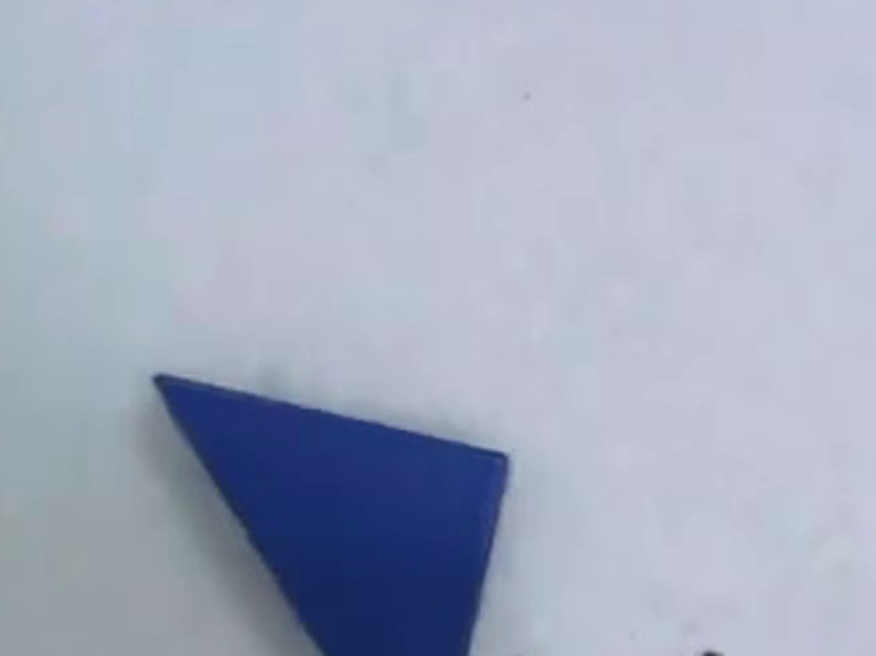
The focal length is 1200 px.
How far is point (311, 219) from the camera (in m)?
0.158
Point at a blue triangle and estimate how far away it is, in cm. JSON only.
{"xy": [351, 521], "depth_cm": 14.9}
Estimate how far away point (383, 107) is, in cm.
15.9
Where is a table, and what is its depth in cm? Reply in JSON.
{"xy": [864, 126], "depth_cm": 16.2}
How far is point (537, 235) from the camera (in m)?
0.159
